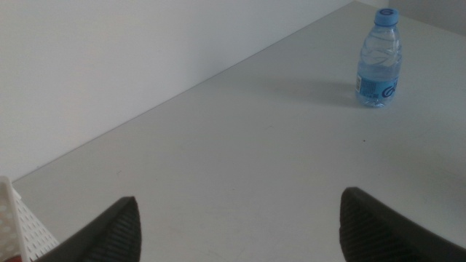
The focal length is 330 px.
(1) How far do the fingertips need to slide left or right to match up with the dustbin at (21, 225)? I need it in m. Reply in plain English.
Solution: Seen from the wrist camera, the dustbin at (21, 225) is offset from the fingertips by 0.233 metres left.
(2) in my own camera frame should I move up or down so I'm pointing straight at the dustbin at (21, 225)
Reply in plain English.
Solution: For pointing at the dustbin at (21, 225), the required shift in the wrist image is down.
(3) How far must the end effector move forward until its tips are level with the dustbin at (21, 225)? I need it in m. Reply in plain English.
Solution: In the gripper's forward direction, the gap from the tips to the dustbin at (21, 225) measures 0.197 metres.
